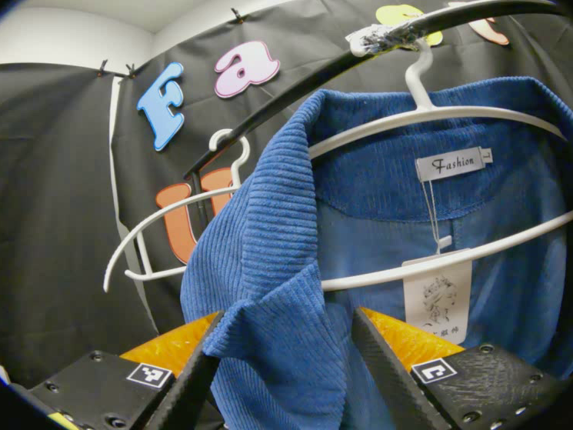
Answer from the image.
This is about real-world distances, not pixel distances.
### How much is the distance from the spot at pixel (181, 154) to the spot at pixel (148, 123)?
The real-world distance between the spot at pixel (181, 154) and the spot at pixel (148, 123) is approximately 0.223 metres.

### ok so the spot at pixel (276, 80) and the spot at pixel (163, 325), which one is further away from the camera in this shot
Of the spot at pixel (276, 80) and the spot at pixel (163, 325), the camera is farther from the spot at pixel (163, 325).

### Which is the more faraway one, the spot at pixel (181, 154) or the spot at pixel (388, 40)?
From the camera's viewpoint, the farther of the spot at pixel (181, 154) and the spot at pixel (388, 40) is the spot at pixel (181, 154).

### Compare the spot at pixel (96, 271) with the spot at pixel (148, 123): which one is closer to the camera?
Between the spot at pixel (148, 123) and the spot at pixel (96, 271), the nearer to the camera turns out to be the spot at pixel (96, 271).

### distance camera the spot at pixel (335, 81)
In camera coordinates, the spot at pixel (335, 81) has a depth of 0.513 metres.

